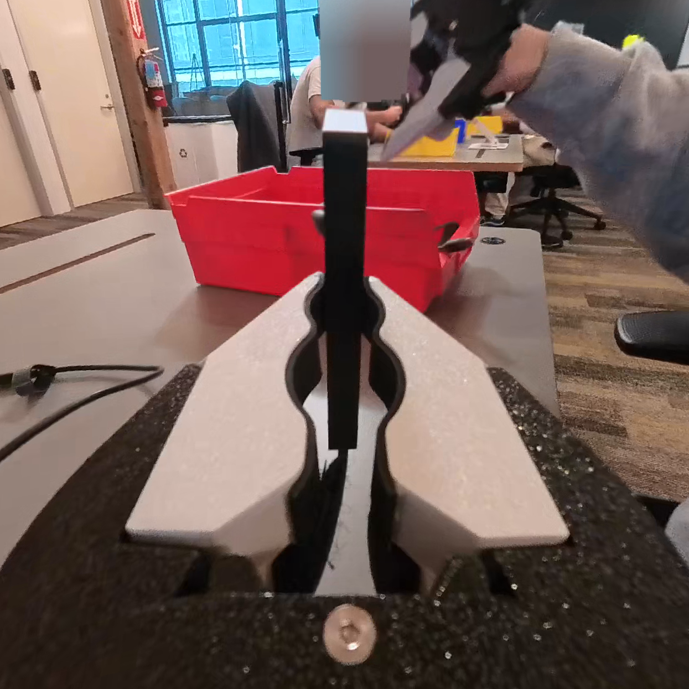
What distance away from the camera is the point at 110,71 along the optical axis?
4.533 metres

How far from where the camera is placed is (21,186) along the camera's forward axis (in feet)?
12.694

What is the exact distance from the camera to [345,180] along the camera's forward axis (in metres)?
0.105

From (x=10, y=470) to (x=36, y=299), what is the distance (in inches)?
11.60

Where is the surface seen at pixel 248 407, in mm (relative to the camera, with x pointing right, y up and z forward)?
(-18, -12, 86)

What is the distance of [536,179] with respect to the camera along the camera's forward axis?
3.032 meters

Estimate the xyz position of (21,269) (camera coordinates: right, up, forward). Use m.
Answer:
(-0.420, 0.100, 0.578)

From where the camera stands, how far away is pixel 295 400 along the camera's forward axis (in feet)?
0.285

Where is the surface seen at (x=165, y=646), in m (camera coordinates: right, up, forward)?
(-0.019, -0.033, 0.050)

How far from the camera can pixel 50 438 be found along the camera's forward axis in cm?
28.5

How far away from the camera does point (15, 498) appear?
24.3 centimetres

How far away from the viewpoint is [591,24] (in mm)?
4375

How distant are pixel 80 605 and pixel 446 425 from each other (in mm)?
60

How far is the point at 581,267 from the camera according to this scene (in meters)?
2.510
